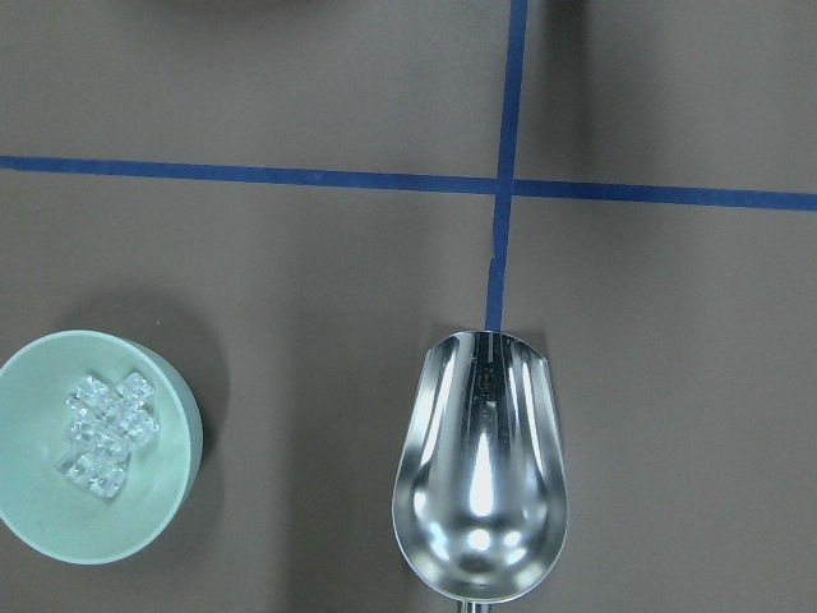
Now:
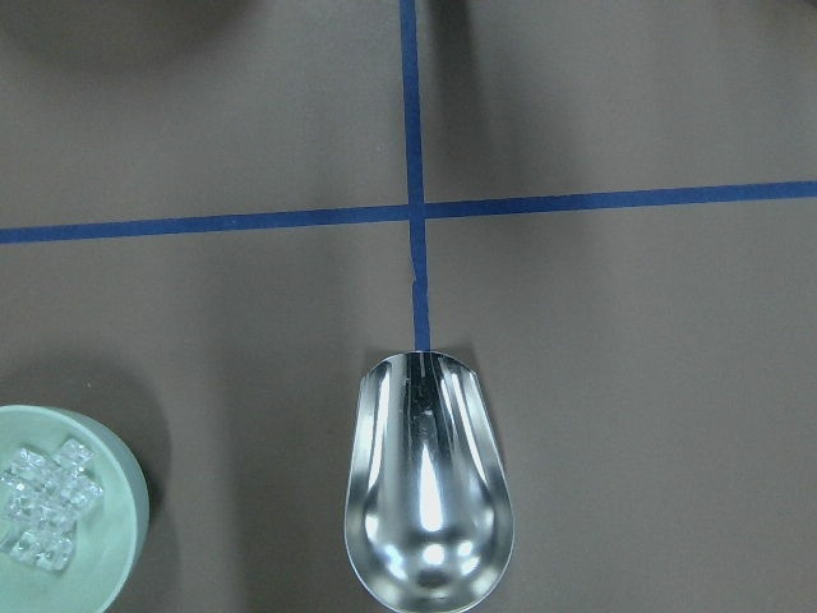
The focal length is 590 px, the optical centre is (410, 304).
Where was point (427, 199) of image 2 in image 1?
[516, 175]
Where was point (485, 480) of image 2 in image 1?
[543, 473]
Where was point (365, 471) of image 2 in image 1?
[420, 446]
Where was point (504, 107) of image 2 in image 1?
[612, 87]
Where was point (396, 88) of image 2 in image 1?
[500, 57]
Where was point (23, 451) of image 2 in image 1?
[89, 378]
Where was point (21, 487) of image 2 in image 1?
[83, 412]
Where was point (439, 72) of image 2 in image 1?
[547, 43]
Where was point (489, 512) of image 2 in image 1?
[542, 506]
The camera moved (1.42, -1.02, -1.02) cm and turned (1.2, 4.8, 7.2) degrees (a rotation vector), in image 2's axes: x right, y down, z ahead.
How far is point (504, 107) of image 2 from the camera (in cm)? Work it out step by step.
Match in image 1: (612, 87)
Lens distortion: small
With the camera's turn undone = (612, 87) rotated by (-1.2, -4.8, -7.2) degrees = (530, 86)
Parallax in x = 530 − 504 = 26 px
Pixels from centre = 530 − 410 = 120 px
Depth = (focal length × move right − pixels from centre × move ahead) / parallax = (590 × 1.42 − 120 × (-1.02)) / 26 = (837.8 − (-122.4)) / 26 = 960.2 / 26 = 36.9 cm
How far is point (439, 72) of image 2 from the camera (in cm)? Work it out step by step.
Match in image 1: (547, 43)
Lens distortion: small
With the camera's turn undone = (547, 43) rotated by (-1.2, -4.8, -7.2) degrees = (463, 49)
Parallax in x = 463 − 439 = 24 px
Pixels from centre = 463 − 410 = 53 px
Depth = (focal length × move right − pixels from centre × move ahead) / parallax = (590 × 1.42 − 53 × (-1.02)) / 24 = (837.8 − (-54.06)) / 24 = 891.86 / 24 = 37.2 cm
